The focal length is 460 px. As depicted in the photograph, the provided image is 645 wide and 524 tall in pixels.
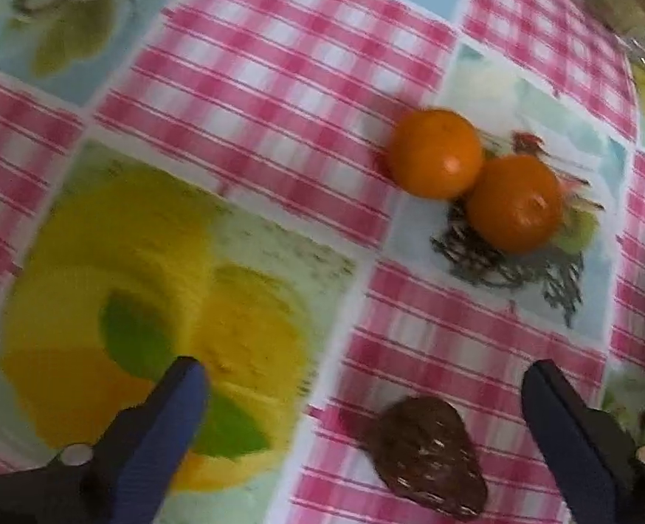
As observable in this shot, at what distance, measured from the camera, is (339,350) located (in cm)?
15.5

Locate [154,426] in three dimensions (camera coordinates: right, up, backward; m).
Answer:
(-0.032, -0.032, -0.079)

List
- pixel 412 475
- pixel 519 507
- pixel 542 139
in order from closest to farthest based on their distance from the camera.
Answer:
pixel 412 475 → pixel 519 507 → pixel 542 139

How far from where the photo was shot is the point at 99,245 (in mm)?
143

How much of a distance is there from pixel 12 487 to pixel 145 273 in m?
0.095

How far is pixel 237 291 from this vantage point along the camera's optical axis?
5.96 inches

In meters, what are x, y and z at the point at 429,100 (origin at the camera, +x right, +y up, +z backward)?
(0.046, 0.071, -0.186)

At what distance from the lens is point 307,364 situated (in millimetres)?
151

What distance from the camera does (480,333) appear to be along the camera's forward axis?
0.168 metres

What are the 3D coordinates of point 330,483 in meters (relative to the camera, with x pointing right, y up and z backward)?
(0.002, -0.076, -0.143)

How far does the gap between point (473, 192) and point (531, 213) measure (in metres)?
0.024

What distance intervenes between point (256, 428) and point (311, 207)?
8.0 centimetres

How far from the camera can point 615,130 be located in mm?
208

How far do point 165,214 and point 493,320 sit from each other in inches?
5.14

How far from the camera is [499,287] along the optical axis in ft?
0.573

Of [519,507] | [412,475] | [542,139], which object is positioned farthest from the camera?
[542,139]

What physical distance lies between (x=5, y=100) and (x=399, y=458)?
0.650 ft

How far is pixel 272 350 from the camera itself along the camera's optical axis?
15.0cm

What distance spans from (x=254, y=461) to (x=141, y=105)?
0.135 meters

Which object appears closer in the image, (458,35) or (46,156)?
(46,156)

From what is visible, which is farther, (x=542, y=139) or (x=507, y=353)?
(x=542, y=139)

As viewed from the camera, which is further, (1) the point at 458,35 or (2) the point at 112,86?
(1) the point at 458,35

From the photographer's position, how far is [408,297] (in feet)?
0.542
